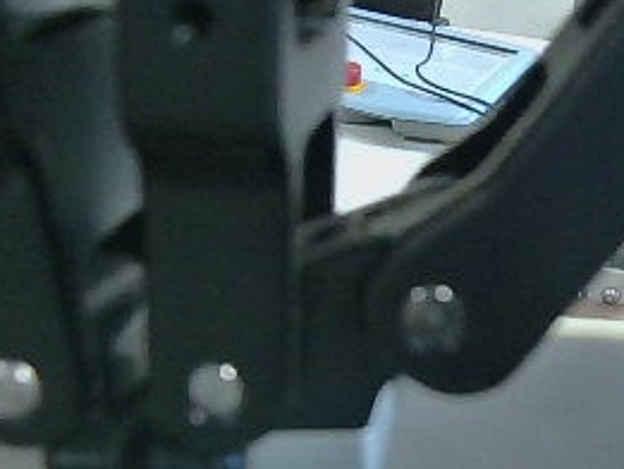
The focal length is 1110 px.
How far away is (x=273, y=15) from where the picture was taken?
0.086 metres

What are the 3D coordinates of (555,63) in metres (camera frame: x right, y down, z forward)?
(0.020, -0.014, 0.090)

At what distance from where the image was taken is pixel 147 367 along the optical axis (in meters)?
0.102

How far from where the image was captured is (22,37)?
0.096 m

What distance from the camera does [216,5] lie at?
0.086 meters

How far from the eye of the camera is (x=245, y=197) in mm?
94

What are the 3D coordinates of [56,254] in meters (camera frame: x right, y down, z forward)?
(-0.022, 0.002, 0.101)

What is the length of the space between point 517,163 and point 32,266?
4.4 centimetres

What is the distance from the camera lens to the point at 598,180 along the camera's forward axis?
88 mm

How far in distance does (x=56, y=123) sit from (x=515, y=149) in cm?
4.0

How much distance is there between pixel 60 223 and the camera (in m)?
0.101

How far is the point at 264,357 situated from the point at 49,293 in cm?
2.0

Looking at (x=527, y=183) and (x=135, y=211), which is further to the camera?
(x=135, y=211)

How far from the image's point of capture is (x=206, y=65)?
0.289ft

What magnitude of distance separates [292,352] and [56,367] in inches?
0.87

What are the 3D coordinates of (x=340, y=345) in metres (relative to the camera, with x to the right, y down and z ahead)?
(0.003, 0.010, 0.102)

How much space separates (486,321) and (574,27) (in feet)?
0.086

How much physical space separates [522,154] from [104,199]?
0.041m

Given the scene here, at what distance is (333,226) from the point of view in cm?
10.6
